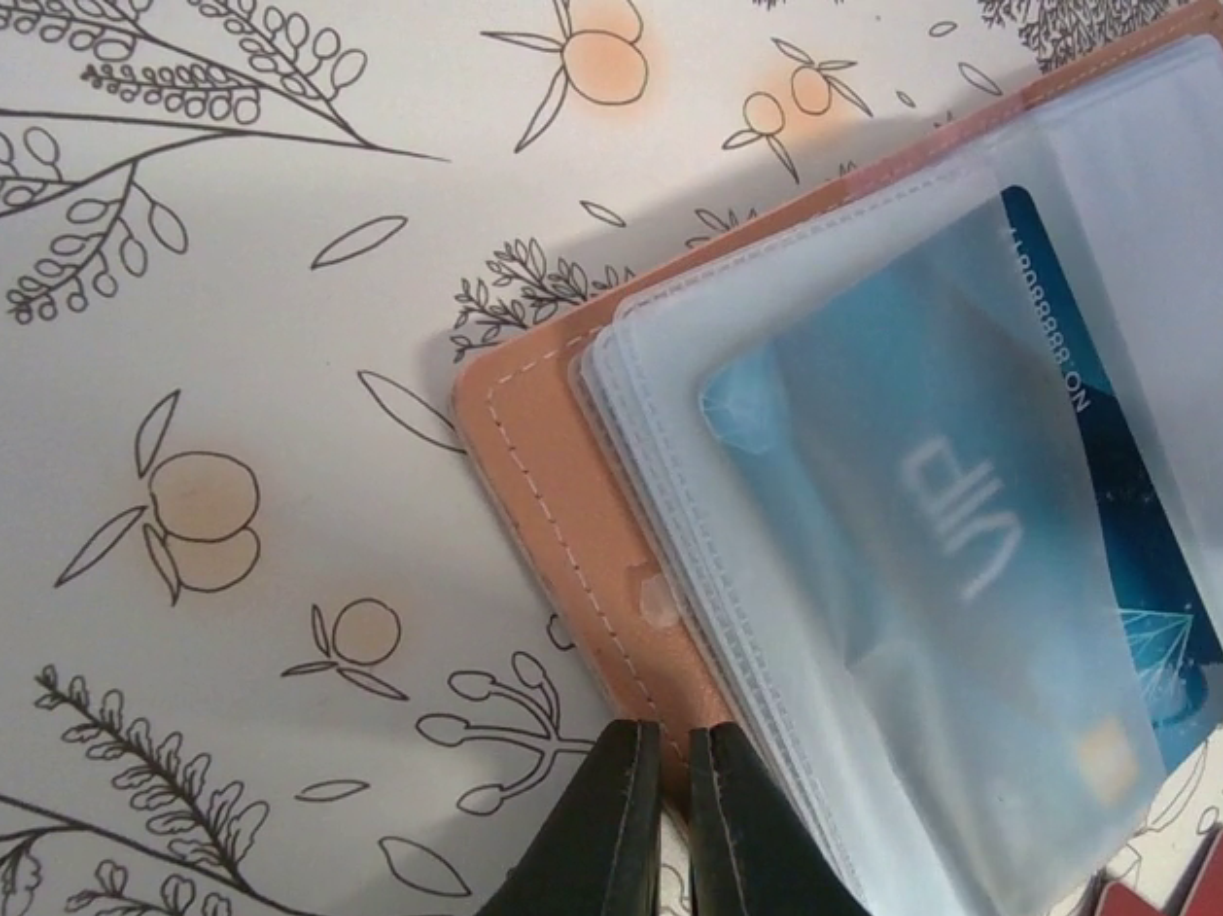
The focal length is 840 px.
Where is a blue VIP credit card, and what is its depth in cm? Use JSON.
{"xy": [1175, 646], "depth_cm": 12.1}
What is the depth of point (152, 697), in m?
0.078
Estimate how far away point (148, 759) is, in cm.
7.7
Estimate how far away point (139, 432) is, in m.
0.078
